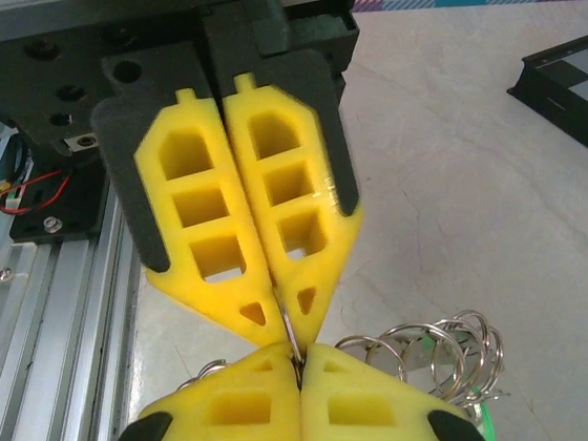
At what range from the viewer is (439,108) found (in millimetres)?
449

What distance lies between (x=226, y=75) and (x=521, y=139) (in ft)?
1.363

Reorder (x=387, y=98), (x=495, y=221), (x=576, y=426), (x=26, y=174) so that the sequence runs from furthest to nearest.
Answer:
(x=387, y=98) → (x=26, y=174) → (x=495, y=221) → (x=576, y=426)

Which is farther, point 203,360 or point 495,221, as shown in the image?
point 495,221

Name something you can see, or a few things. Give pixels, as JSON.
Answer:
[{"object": "keyring", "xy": [440, 351]}]

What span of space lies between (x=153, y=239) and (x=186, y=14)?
0.169 feet

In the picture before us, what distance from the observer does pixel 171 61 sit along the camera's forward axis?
92mm

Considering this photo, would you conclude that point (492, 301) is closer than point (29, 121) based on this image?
No

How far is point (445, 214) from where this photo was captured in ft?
1.172

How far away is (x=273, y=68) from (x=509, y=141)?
0.397 m

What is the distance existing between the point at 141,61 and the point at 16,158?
39.4cm

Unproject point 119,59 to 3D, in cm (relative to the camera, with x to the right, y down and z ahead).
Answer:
(-4.0, -3.7, 9.2)

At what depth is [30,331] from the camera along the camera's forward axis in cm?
29.2

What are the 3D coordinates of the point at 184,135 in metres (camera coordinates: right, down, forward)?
(-0.024, -0.018, 0.090)

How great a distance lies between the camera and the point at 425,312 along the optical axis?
30.2 cm

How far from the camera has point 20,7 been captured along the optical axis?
0.087m

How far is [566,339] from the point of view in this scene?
29.0 cm

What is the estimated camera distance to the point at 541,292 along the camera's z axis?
0.312 m
